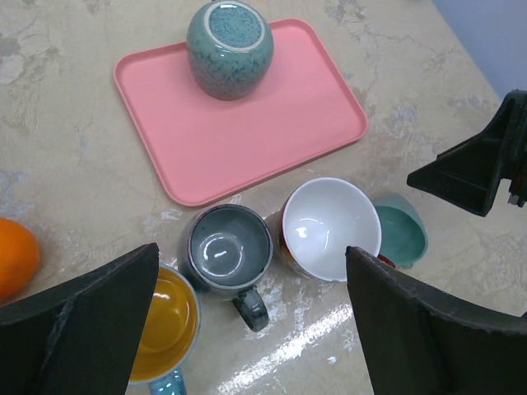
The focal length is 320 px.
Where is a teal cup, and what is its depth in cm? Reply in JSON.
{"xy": [405, 239], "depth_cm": 40.1}
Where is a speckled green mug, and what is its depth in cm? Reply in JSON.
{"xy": [229, 37], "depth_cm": 36.4}
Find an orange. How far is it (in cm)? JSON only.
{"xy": [19, 246], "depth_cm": 28.0}
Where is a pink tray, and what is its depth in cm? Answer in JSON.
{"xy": [211, 147], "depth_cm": 40.9}
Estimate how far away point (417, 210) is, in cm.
46.7
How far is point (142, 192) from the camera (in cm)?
37.4
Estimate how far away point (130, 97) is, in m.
0.401
